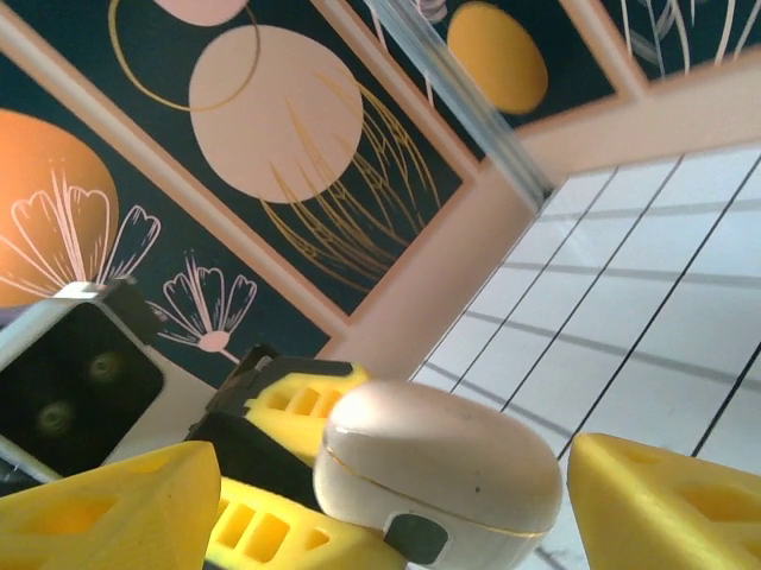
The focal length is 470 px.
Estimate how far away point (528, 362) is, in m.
0.551
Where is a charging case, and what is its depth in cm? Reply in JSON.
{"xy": [423, 466], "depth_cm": 8.9}
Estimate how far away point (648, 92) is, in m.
0.569
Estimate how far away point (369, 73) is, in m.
0.732
